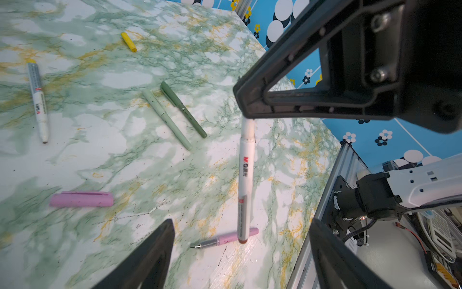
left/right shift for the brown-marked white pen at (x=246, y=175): Right 0.2 inches
